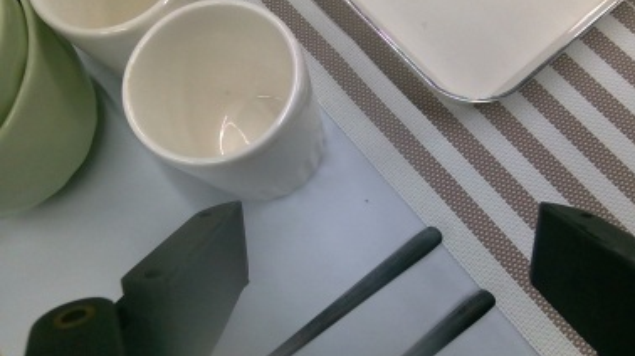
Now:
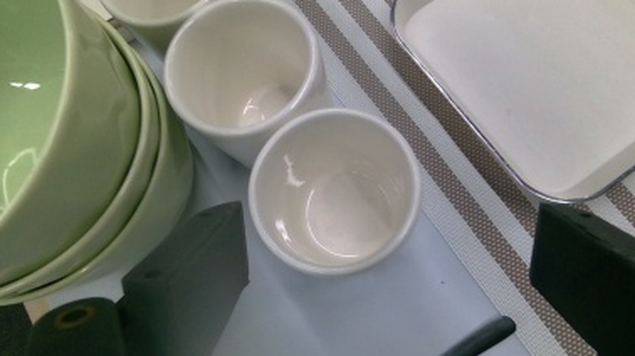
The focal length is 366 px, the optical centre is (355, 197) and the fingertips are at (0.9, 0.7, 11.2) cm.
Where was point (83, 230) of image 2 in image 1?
out of view
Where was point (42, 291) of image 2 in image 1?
out of view
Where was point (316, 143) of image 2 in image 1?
[206, 49]
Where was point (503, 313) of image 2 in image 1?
[429, 224]
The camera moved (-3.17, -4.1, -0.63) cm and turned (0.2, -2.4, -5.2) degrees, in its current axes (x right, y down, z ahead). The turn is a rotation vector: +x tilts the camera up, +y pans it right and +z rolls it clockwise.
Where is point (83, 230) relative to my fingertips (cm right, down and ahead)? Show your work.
In image 1: out of view, so can't triangulate
Depth ~ 12.3 cm
Right of the camera = (x - centre x) * depth / focal length = (83 - 355) * 12.3 / 366 = -9.1 cm
Down from the camera = (y - centre y) * depth / focal length = (230 - 197) * 12.3 / 366 = 1.1 cm
From the fingertips = (right, down, depth) - fingertips = (-9.1, 1.1, 12.3) - (0.9, 0.7, 11.2) = (-10.0, 0.4, 1.1) cm
Would the fingertips close on that exact spot? no
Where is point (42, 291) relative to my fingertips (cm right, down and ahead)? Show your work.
In image 1: out of view, so can't triangulate
Depth ~ 13.1 cm
Right of the camera = (x - centre x) * depth / focal length = (42 - 355) * 13.1 / 366 = -11.2 cm
Down from the camera = (y - centre y) * depth / focal length = (291 - 197) * 13.1 / 366 = 3.4 cm
From the fingertips = (right, down, depth) - fingertips = (-11.2, 3.4, 13.1) - (0.9, 0.7, 11.2) = (-12.1, 2.7, 1.9) cm
Would the fingertips close on that exact spot? no
